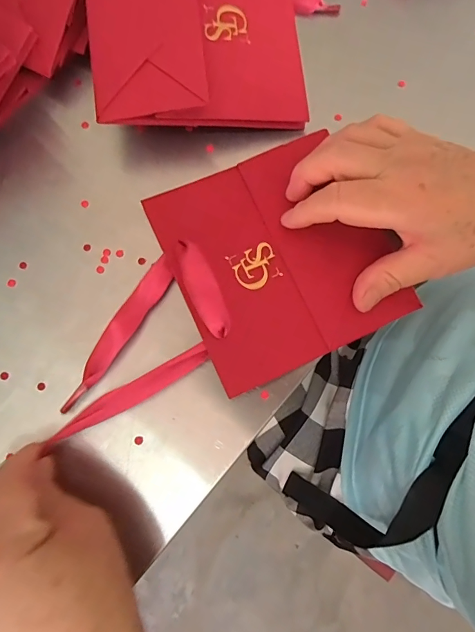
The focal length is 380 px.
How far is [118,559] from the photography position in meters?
0.19

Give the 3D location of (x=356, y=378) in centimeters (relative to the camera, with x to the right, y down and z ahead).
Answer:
(11.1, 5.8, 35.6)

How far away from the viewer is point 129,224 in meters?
0.26

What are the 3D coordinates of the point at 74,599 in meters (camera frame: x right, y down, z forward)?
(-0.068, 0.119, 0.161)

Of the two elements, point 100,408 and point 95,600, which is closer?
point 95,600

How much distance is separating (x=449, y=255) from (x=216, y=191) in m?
0.15

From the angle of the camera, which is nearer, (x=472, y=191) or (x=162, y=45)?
(x=472, y=191)

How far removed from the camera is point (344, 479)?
35.1cm

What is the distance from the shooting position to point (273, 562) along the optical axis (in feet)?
3.16

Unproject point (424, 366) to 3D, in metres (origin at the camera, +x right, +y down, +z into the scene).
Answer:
(0.140, 0.037, 0.285)

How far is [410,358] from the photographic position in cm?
29.8

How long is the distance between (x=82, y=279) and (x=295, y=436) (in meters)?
0.26

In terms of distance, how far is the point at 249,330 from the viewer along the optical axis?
239mm

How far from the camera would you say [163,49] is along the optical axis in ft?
0.78

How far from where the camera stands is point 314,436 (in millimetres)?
386

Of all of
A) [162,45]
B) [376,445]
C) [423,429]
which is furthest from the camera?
[376,445]

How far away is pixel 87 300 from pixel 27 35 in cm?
17.5

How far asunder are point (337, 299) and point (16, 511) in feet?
0.67

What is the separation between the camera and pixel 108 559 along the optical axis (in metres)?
0.18

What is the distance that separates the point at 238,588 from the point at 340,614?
267 mm

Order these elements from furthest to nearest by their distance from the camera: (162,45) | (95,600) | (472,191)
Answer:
(162,45), (472,191), (95,600)

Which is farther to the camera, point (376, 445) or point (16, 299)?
point (376, 445)

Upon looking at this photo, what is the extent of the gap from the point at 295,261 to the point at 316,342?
2.15 inches
